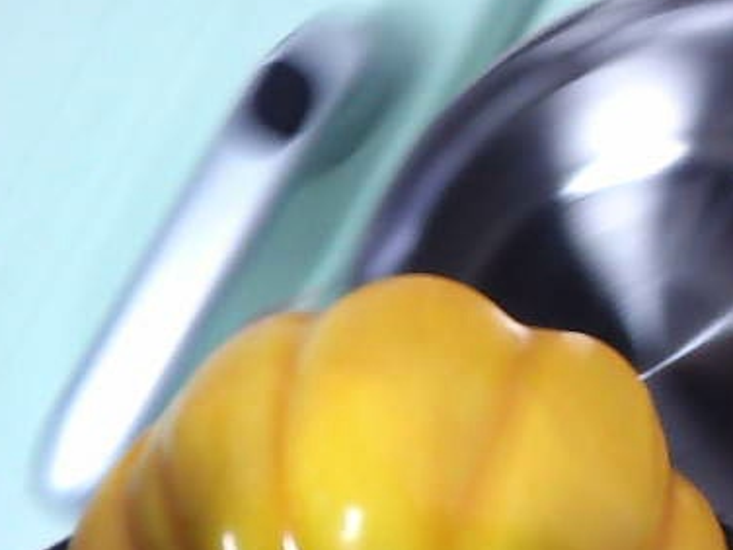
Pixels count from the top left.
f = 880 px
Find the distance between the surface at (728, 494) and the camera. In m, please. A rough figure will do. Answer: Roughly 0.22 meters.
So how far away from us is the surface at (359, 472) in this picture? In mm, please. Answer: Estimated at 83 millimeters.
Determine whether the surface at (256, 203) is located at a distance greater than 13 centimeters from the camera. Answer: yep
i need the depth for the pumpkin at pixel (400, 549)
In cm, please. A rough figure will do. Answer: Roughly 8 centimeters from the viewpoint.
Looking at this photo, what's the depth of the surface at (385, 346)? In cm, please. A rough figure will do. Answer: 9 centimeters or so.
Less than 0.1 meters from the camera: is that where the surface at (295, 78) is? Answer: nope
